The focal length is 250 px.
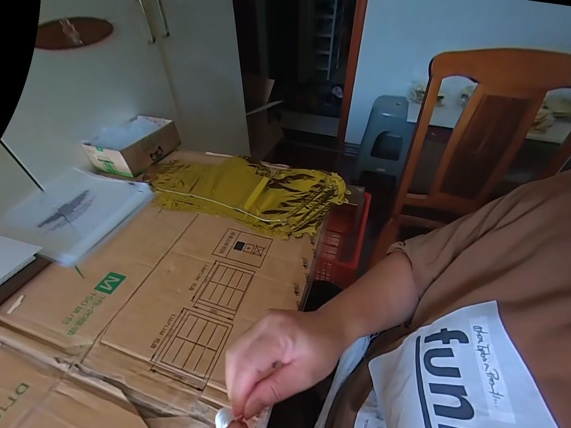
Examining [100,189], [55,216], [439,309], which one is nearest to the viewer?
[439,309]

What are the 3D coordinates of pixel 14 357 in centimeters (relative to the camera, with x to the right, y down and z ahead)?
(-35.3, 18.7, 32.7)

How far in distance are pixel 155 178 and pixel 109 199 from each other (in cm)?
10.8

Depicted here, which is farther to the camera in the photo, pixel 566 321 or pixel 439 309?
pixel 439 309

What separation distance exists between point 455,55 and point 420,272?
0.839 m

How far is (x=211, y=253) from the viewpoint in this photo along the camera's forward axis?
1.453ft

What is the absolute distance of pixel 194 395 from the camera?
0.968 ft

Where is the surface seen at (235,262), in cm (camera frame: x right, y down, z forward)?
(-8.6, 8.3, 42.8)

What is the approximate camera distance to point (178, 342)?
33.6 centimetres

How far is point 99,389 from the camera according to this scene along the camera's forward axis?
0.299 metres

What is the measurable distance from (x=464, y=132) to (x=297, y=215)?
30.89 inches

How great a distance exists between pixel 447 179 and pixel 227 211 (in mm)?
966

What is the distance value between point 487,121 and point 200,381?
1.099 m

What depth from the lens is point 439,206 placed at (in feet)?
3.298

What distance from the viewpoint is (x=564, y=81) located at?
0.808m

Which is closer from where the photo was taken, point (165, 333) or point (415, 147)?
point (165, 333)

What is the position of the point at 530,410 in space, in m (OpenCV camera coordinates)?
(0.155, 0.125, 0.160)

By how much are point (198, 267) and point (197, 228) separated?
9.2cm

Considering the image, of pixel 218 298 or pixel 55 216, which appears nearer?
pixel 218 298

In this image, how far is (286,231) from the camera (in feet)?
1.582

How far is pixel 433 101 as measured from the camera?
3.006ft

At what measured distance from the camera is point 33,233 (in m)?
0.474

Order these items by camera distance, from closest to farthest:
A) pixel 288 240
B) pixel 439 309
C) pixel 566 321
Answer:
pixel 566 321
pixel 439 309
pixel 288 240
